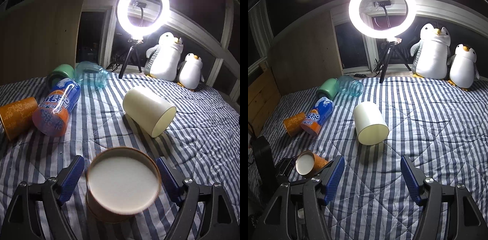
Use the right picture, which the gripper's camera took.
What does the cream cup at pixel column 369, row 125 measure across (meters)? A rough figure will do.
Around 0.07 meters, I'd say.
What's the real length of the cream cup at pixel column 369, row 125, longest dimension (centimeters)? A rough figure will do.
12 centimeters, roughly.
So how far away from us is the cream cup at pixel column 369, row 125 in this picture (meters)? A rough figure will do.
It's about 0.25 meters away.
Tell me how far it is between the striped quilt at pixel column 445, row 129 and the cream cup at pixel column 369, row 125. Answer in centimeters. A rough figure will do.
~22 centimeters
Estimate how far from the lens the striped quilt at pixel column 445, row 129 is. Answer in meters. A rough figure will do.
Around 0.29 meters.
